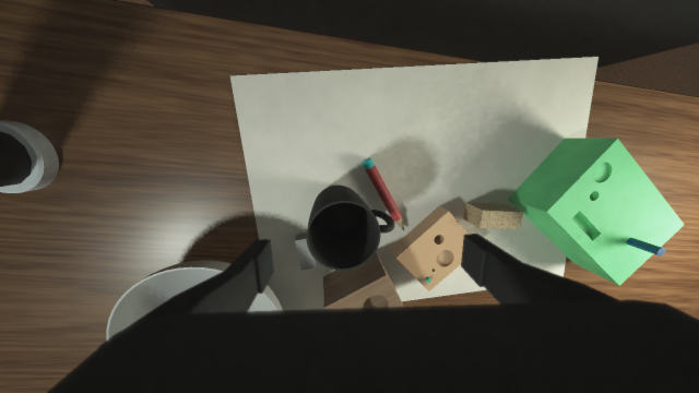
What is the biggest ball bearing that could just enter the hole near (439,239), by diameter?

Approximately 1.6 centimetres.

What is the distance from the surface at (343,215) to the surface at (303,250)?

Approximately 8.0 centimetres.

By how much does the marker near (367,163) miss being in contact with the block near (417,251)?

Approximately 1.3 centimetres.

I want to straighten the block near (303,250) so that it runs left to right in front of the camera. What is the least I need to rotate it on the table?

Approximately 81 deg.

